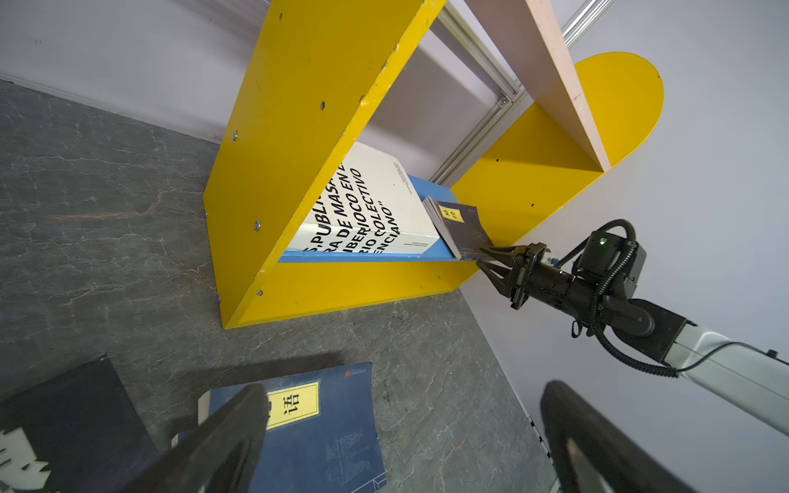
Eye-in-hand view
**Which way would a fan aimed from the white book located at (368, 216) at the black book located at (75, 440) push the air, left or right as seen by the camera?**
left

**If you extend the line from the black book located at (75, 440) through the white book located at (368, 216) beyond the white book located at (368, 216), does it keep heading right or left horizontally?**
right

